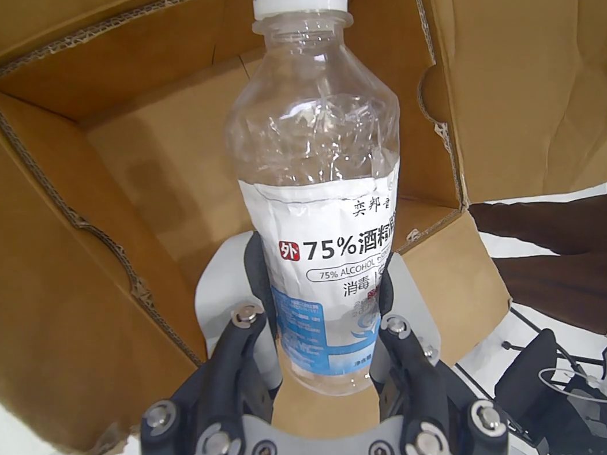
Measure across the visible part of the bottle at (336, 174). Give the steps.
Physical size ≈ 5.7 cm
Opposite edges: (236, 174), (398, 174)
Size in pixels = 398 - 236 = 162 px
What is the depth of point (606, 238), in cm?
67.1
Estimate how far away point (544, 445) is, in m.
1.240
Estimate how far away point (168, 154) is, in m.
0.294
